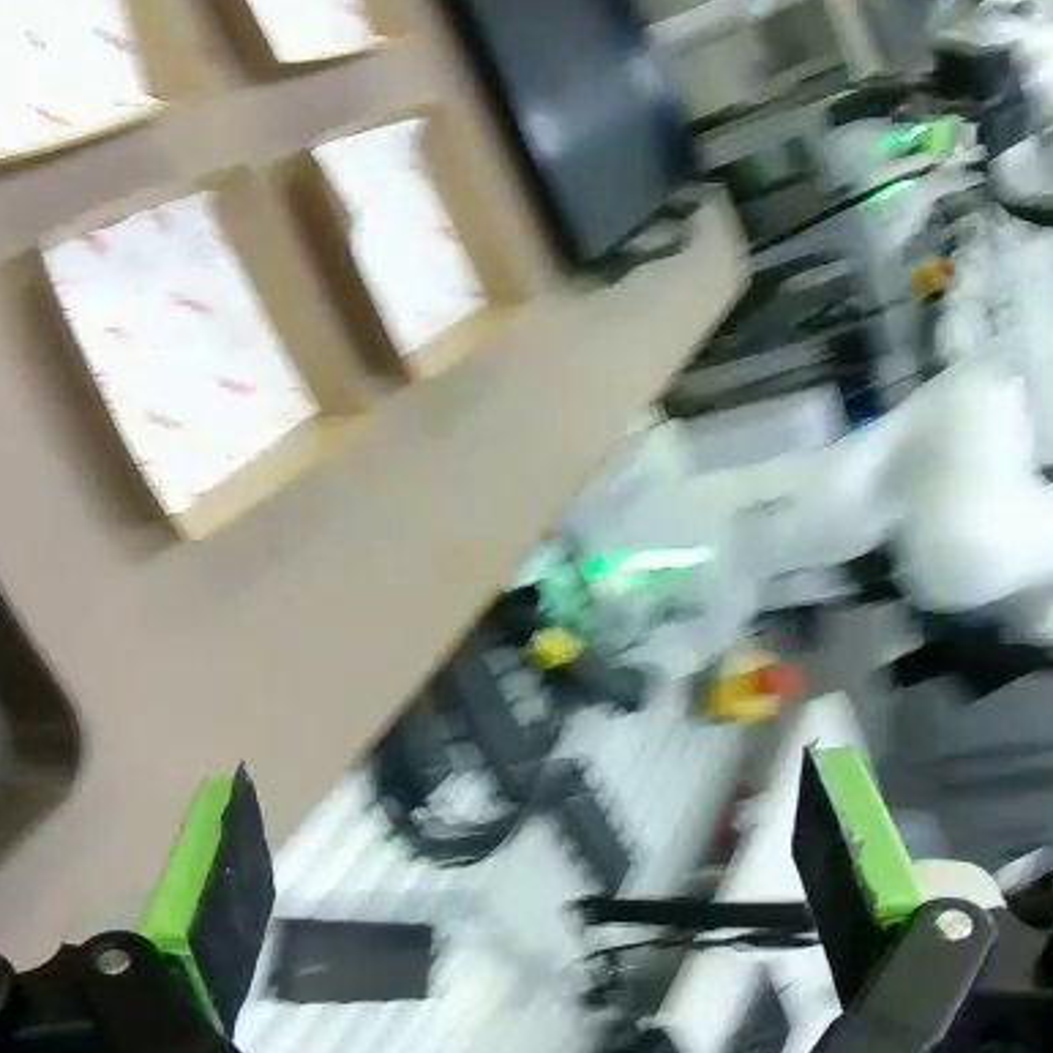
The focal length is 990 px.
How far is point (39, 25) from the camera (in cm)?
39.8
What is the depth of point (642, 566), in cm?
96.8
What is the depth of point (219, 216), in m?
0.470
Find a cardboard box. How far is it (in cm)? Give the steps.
Pixel: (225, 396)
Edge pixels: (136, 197), (280, 485)
Apparent size = √((280 - 136)² + (485 - 197)²) = 322 px
Physical size ≈ 15.3 cm
Distance = focal length · physical size / apparent size = 990 · 15.3 / 322 = 47.0 cm
